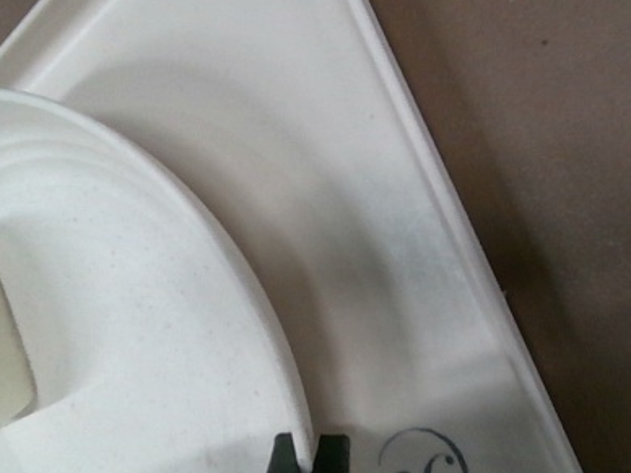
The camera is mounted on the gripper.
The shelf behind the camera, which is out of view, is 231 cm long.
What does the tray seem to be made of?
Probably plastic
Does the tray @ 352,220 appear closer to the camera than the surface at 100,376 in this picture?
Yes.
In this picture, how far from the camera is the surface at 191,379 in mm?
Roughly 183 mm from the viewpoint.
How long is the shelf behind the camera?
231 cm
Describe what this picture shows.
A white, round-rimmed dish with a pale object in it sits on a white tray with a dark curly design, on a brown surface, with dark gripper tips at the bottom edge.
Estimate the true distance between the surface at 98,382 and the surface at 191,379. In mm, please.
About 39 mm apart.
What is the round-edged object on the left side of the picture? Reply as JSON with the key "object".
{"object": "white plate or shallow bowl"}
